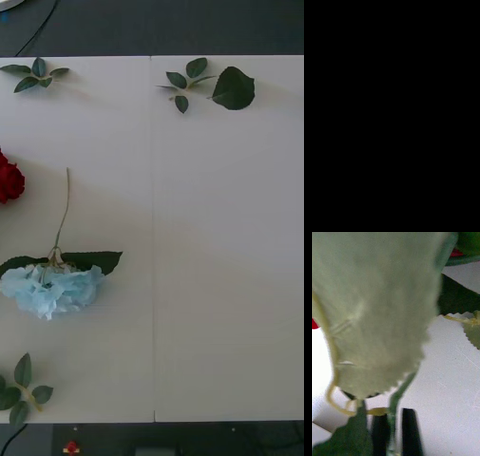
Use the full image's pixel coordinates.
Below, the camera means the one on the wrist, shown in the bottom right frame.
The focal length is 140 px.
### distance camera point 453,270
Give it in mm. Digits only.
86

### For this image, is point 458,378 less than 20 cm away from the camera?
Yes.

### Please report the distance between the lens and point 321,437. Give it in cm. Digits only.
13

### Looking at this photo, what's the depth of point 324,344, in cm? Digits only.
13

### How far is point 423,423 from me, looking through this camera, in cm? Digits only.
14

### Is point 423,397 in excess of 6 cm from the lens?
Yes.

